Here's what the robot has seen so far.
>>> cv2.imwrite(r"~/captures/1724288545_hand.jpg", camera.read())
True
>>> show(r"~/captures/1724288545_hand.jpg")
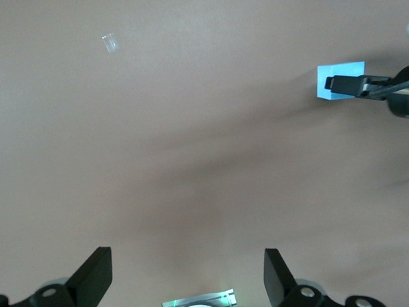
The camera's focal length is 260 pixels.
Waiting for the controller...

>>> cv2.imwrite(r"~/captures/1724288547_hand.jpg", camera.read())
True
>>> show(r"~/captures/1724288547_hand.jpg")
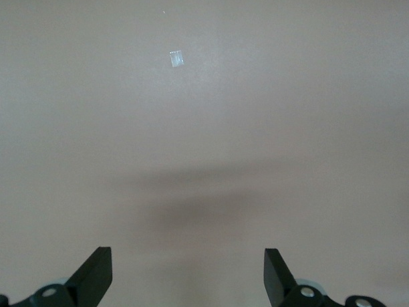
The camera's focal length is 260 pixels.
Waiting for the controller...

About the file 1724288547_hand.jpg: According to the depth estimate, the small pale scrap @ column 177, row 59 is 53.1 cm from the camera.
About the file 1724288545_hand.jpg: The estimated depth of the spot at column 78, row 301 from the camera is 11.4 cm.
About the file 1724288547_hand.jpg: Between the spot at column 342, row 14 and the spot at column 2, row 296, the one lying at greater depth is the spot at column 342, row 14.
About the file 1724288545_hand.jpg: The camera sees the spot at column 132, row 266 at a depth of 65.6 cm.
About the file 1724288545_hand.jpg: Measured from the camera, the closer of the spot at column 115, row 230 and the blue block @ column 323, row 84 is the blue block @ column 323, row 84.
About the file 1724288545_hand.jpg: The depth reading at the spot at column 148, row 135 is 54.6 cm.
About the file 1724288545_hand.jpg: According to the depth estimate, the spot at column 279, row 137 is 55.0 cm from the camera.
